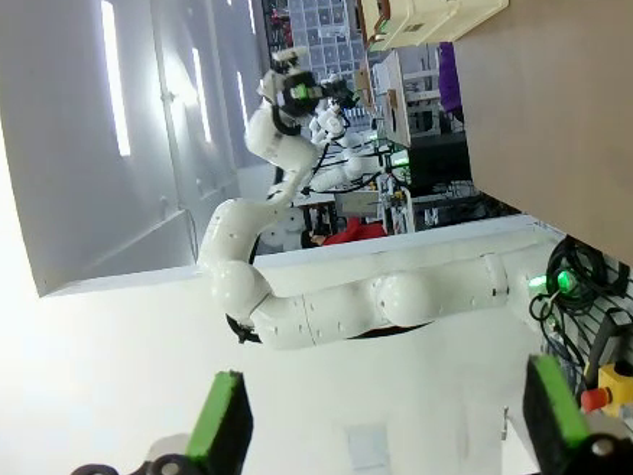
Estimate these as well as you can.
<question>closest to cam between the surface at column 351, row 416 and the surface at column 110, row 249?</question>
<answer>surface at column 351, row 416</answer>
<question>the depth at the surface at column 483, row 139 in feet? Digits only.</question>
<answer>3.4</answer>
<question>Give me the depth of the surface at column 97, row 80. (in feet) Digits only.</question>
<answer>9.6</answer>
